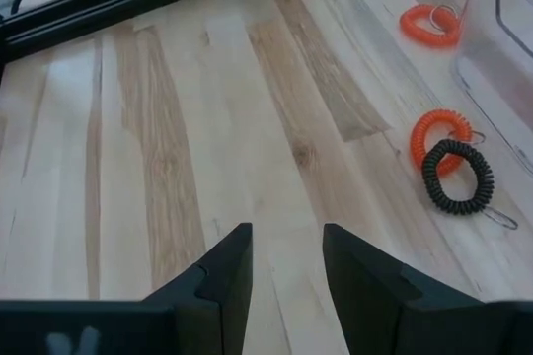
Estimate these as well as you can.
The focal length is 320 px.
- distance from camera to the black coil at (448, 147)?
- Around 23 cm
- In this picture, the black coil is left of the gripper or right?
- Right
